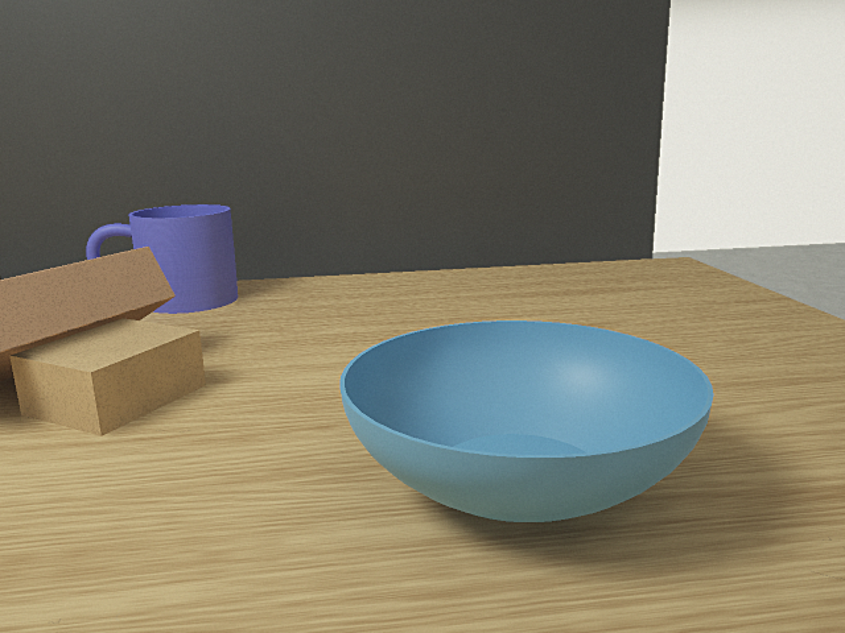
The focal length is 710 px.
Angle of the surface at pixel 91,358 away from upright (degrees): 90°
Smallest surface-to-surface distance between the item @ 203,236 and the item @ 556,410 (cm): 27.8 cm
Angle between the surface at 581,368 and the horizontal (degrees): 57°
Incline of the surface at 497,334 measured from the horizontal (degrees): 79°
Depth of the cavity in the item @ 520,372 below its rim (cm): 4.4 cm
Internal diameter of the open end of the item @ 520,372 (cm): 14.0 cm
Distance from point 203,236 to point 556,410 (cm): 33.6 cm
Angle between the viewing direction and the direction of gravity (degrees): 74°
